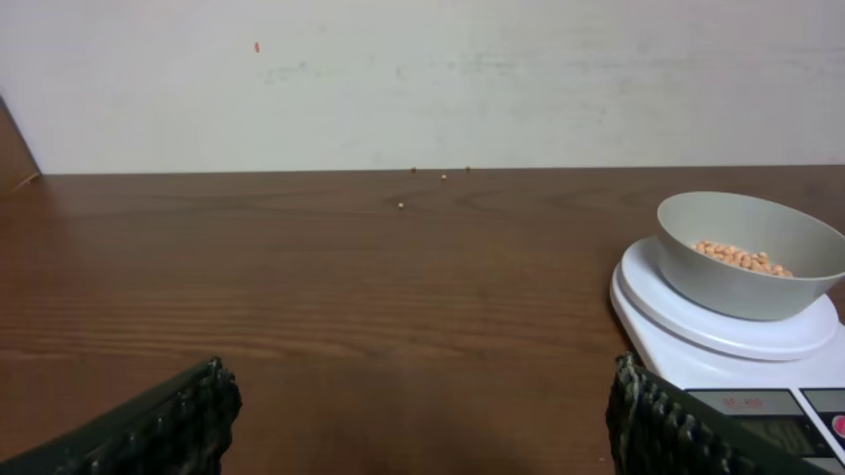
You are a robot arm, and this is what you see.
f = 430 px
how much do we shift the wrist sideways to center the fingers on the bowl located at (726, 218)
right: 24.7 centimetres

For the next grasp on the scale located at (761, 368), shift left or shift right?
right

Looking down the gripper's axis, how far ahead of the tips is the bowl?
24.9 centimetres

How far ahead along the tool axis is the scale from the TCP?
13.5 centimetres

